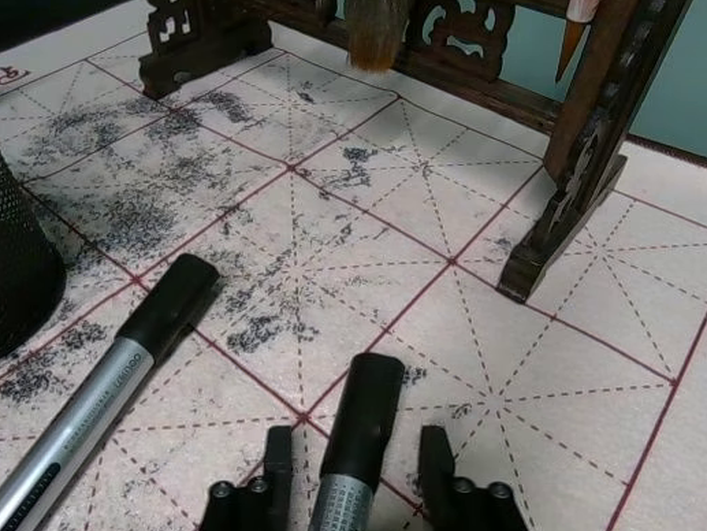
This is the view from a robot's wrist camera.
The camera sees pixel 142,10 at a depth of 41.7 cm.
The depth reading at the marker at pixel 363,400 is 17.9 cm.
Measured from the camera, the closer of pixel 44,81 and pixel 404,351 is pixel 404,351.
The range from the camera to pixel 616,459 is 18.5 cm.
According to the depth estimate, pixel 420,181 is 28.4 cm from the camera.
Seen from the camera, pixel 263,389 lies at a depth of 19.8 cm.
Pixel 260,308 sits 22.3 cm from the camera.
